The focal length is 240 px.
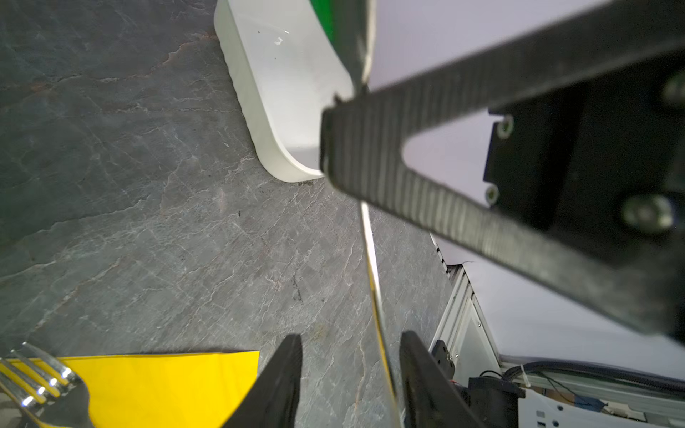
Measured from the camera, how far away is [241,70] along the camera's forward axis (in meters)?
0.258

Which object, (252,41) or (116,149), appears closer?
(116,149)

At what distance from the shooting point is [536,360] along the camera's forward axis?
2.031 ft

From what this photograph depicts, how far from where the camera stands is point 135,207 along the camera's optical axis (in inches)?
8.07

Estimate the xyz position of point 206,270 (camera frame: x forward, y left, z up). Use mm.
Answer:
(230, 135, -54)

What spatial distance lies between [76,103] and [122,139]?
1.41 inches

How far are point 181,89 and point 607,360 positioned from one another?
35.50 inches

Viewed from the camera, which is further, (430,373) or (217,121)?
(217,121)

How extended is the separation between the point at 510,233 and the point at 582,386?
0.780 m

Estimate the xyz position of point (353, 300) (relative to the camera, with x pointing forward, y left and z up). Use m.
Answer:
(0.349, -0.010, -0.122)

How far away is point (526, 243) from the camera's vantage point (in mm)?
48

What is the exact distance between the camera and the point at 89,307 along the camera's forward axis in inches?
6.89

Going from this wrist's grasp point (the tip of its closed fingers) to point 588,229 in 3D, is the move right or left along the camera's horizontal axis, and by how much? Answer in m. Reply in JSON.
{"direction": "right", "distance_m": 0.056}

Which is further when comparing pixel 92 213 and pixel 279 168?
pixel 279 168

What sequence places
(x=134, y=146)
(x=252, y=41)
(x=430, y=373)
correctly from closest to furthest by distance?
(x=430, y=373)
(x=134, y=146)
(x=252, y=41)

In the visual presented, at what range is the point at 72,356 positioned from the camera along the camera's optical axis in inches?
6.50

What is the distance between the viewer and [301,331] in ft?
0.928

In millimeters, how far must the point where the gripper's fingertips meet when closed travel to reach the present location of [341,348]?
251

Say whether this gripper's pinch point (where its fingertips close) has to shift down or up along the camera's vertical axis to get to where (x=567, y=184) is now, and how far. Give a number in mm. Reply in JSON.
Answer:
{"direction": "up", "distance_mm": 57}

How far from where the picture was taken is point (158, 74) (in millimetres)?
242

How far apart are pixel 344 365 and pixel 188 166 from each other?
0.287m

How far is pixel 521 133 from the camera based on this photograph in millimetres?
71

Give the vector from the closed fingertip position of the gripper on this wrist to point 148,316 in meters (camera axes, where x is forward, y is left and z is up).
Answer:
(0.101, 0.160, -0.030)

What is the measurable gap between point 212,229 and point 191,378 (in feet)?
0.397

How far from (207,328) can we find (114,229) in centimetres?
10.9

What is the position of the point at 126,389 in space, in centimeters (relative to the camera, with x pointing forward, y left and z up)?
(17.6, 16.2, -12.3)

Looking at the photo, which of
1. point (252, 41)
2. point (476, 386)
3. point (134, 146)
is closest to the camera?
point (134, 146)
